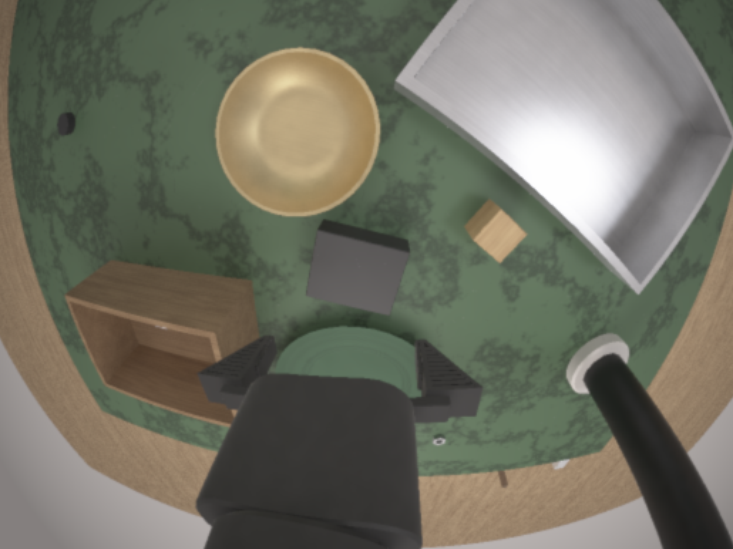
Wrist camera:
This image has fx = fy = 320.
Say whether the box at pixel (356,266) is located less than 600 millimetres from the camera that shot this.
yep
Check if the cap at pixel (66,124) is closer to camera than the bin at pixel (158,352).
yep
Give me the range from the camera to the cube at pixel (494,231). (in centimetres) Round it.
23 centimetres
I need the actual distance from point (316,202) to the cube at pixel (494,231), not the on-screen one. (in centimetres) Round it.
14 centimetres
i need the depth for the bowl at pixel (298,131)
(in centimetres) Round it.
23 centimetres
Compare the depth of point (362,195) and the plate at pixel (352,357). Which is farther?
the plate at pixel (352,357)
